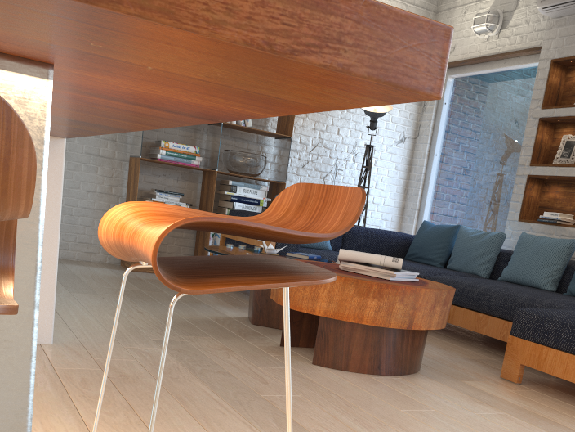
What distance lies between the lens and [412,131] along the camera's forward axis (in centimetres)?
770

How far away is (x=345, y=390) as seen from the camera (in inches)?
116

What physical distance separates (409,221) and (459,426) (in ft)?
16.7

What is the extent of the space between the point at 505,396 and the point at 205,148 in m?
4.15

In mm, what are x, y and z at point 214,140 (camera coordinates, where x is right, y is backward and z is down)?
(-627, -6526, -627)

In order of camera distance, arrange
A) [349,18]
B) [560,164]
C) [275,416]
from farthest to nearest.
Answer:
[560,164]
[275,416]
[349,18]

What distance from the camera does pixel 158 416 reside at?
2249 millimetres

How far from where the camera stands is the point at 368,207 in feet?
24.8

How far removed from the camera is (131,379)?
266cm

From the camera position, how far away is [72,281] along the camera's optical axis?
5.02 metres

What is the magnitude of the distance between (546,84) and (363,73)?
18.3 feet

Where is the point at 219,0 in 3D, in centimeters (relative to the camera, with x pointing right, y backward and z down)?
(-6, -68, -18)

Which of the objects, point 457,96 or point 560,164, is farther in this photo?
point 457,96

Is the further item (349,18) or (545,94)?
(545,94)

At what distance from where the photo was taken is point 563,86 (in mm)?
5938

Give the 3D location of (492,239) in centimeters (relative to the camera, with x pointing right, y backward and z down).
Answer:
(161, -560, 17)

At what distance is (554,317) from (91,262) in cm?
421

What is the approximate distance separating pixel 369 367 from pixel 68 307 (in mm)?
1759

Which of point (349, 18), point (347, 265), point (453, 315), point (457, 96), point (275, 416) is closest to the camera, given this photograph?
point (349, 18)

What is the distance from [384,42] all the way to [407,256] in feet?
19.0

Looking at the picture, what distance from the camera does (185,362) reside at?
3051 millimetres

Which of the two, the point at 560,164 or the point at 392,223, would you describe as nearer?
the point at 560,164

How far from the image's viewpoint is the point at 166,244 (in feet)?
21.9
